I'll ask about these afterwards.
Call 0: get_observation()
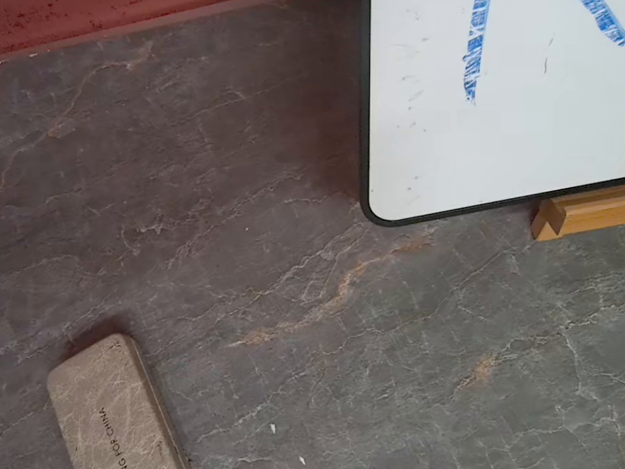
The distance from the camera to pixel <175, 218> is 0.39 m.
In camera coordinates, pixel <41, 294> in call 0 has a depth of 0.37 m.
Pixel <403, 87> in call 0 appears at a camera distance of 0.27 m.
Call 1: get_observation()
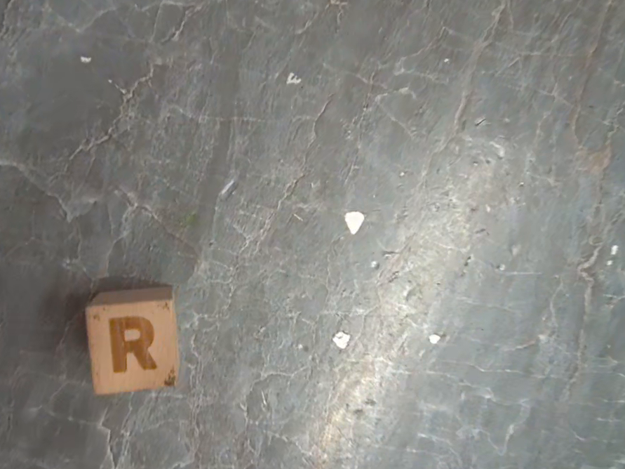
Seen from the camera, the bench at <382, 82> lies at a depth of 0.21 m.
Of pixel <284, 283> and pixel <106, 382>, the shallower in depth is pixel <106, 382>.
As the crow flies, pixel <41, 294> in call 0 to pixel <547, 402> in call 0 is 0.39 m.
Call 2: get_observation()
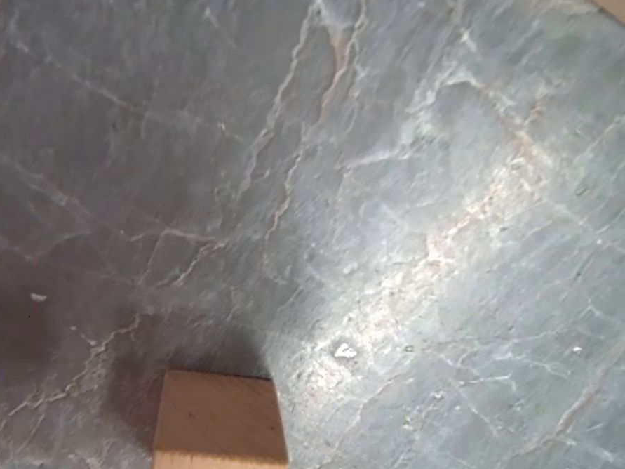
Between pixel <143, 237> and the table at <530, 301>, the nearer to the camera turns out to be pixel <143, 237>.
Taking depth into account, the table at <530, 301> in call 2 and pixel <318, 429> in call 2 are 0.07 m apart.
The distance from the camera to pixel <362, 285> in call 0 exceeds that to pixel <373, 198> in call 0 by 0.06 m.
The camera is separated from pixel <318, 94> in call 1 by 0.20 m.
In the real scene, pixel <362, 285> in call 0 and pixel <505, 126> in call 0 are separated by 0.14 m, point to point.
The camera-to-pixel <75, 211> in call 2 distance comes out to 0.10 m.
